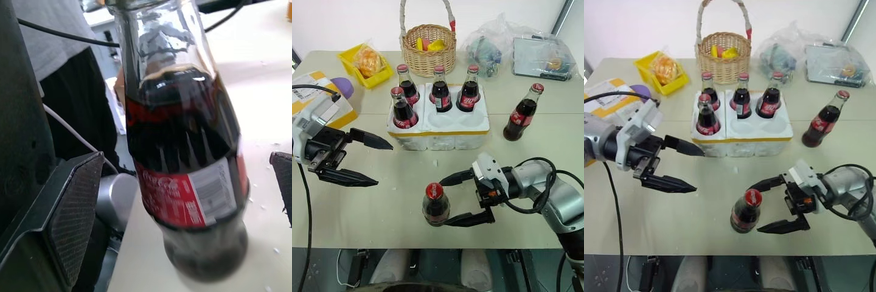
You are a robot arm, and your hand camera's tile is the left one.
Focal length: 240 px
**Work out whether the surface at (289,146) or the bottle located at (187,183) is the more distant one.**
The surface at (289,146).

**Of the surface at (134,18) and the surface at (182,234), which sits deeper in the scene?**
The surface at (182,234).

**What depth would a depth sensor at the camera report for the surface at (28,65)?**
197 mm.

**I need to know: is the surface at (179,116) over 160 mm from the camera? Answer yes or no.**
No.

